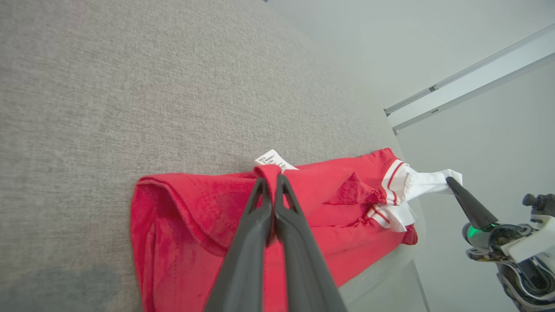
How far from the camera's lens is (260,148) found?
8.01 inches

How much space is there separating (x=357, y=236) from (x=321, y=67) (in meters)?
0.31

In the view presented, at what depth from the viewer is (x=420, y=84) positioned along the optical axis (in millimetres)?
1100

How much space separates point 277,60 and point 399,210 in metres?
0.27

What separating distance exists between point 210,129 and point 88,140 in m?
0.08

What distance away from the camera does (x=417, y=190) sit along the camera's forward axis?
30.9 cm

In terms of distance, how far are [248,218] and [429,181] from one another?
33.6 cm

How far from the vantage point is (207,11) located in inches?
8.74

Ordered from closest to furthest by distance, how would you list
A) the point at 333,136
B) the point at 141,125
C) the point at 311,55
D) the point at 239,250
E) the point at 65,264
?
the point at 239,250
the point at 65,264
the point at 141,125
the point at 333,136
the point at 311,55

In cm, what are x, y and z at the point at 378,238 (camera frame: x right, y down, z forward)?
(14.2, 10.3, 29.2)

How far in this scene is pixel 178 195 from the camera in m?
0.12

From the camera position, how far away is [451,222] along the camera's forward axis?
3.253 ft

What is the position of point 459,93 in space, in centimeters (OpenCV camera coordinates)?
(92.2, -36.3, 103.4)

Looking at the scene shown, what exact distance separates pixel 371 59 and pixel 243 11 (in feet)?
2.70

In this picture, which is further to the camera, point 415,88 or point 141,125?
point 415,88

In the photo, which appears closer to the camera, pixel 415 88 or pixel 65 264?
pixel 65 264

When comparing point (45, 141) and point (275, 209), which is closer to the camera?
point (275, 209)

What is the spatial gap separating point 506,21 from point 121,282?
1381 millimetres

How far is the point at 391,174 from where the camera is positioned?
1.095ft

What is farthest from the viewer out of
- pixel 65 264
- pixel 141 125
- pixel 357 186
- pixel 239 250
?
pixel 357 186

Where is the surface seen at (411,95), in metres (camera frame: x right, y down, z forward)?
(0.762, -0.394, 1.180)

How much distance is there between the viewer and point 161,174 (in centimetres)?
12.8

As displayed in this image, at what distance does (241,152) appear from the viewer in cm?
18.7
